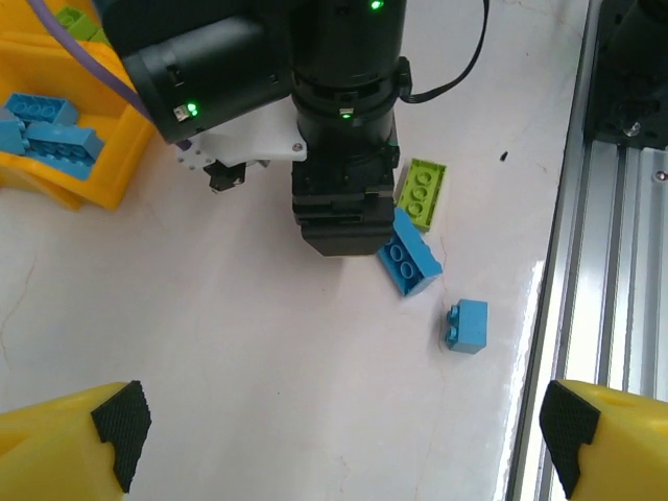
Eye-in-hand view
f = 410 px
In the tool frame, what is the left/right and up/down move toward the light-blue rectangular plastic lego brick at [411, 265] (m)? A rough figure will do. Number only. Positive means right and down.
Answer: (+0.06, +0.07)
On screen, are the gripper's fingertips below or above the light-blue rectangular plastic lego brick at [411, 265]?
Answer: below
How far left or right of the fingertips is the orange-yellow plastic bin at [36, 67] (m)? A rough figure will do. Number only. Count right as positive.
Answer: -0.28
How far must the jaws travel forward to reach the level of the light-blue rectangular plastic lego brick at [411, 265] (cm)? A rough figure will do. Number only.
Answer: 21
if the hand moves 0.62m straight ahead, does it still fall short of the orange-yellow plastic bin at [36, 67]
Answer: no
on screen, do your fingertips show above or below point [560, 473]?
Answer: above
